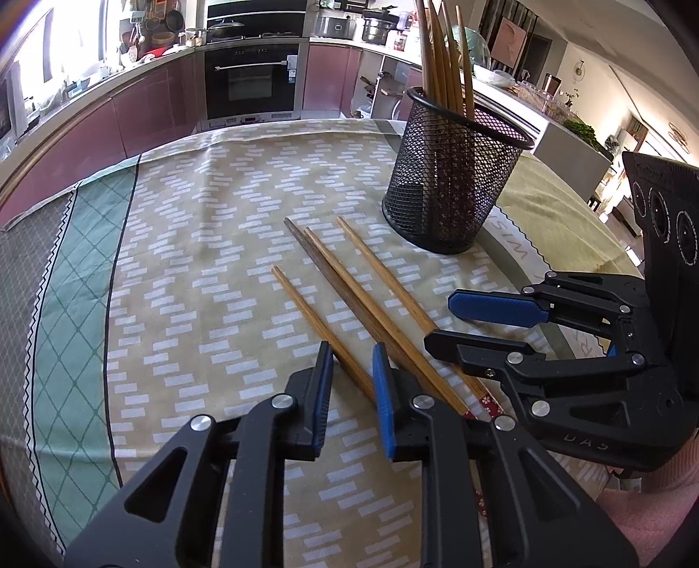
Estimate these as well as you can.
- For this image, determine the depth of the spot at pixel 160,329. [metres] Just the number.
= 0.117
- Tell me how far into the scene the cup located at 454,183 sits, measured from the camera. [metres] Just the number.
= 0.145
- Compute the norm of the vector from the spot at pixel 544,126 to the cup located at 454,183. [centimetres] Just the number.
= 66.3
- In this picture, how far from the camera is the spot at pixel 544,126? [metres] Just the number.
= 0.481
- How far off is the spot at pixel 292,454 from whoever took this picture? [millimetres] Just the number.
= 65
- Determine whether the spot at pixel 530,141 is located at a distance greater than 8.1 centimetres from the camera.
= yes
